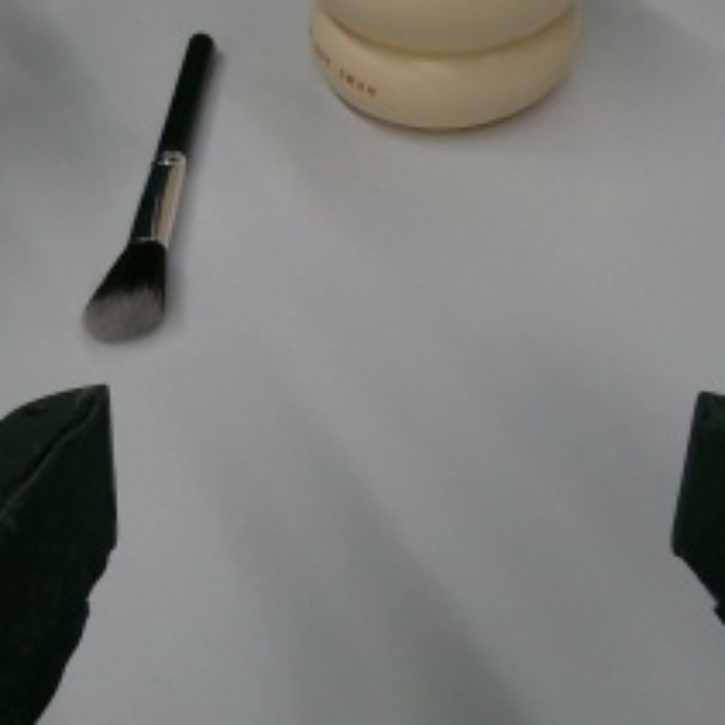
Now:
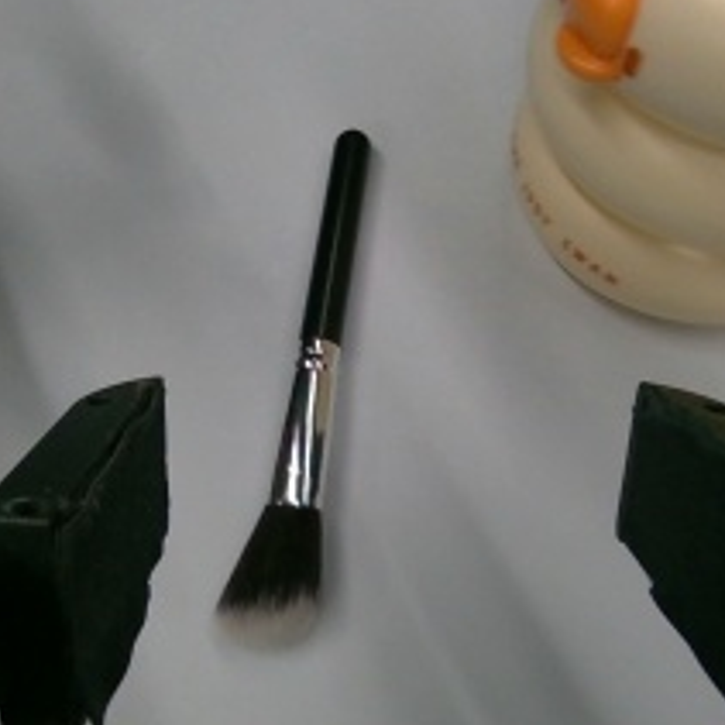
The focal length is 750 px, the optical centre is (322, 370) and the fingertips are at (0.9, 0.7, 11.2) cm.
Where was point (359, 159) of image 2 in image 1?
[203, 51]
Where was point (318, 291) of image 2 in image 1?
[170, 123]
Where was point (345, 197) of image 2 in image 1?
[191, 69]
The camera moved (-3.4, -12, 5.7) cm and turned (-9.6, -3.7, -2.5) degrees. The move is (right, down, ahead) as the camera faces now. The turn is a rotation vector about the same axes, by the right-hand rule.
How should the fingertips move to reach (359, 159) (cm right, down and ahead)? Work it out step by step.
In image 1: (203, 51)
Lens distortion: small
Without the rotation = (203, 51) rotated by (9.6, 3.7, 2.5) degrees = (262, -111)
Shift in y = -111 - 159 = -270 px
Pixels from centre = -111 - 370 = -481 px
Depth = (focal length * move down - pixels from centre * move ahead) / shift = (750 * (-12) - (-481) * 5.7) / (-270) = (-9000 - (-2741.7)) / (-270) = -6258.3 / (-270) = 23.2 cm
Right of the camera = (x - centre x) * depth / focal length = (359 - 322) * 23.2 / 750 = 1.1 cm
Down from the camera = (y - centre y) * depth / focal length = (159 - 370) * 23.2 / 750 = -6.5 cm
Offset = (right, down, depth) - fingertips = (1.1, -6.5, 23.2) - (0.9, 0.7, 11.2) = (0.2, -7.2, 12.0) cm
Would the fingertips close on that exact spot? no
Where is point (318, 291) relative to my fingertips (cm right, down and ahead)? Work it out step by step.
In image 1: (170, 123)
Lens distortion: small
Without the rotation = (170, 123) rotated by (9.6, 3.7, 2.5) degrees = (225, -28)
Shift in y = -28 - 291 = -319 px
Pixels from centre = -28 - 370 = -398 px
Depth = (focal length * move down - pixels from centre * move ahead) / shift = (750 * (-12) - (-398) * 5.7) / (-319) = (-9000 - (-2268.6)) / (-319) = -6731.4 / (-319) = 21.1 cm
Right of the camera = (x - centre x) * depth / focal length = (318 - 322) * 21.1 / 750 = -0.1 cm
Down from the camera = (y - centre y) * depth / focal length = (291 - 370) * 21.1 / 750 = -2.2 cm
Offset = (right, down, depth) - fingertips = (-0.1, -2.2, 21.1) - (0.9, 0.7, 11.2) = (-1.0, -2.9, 9.9) cm
Would the fingertips close on that exact spot? no
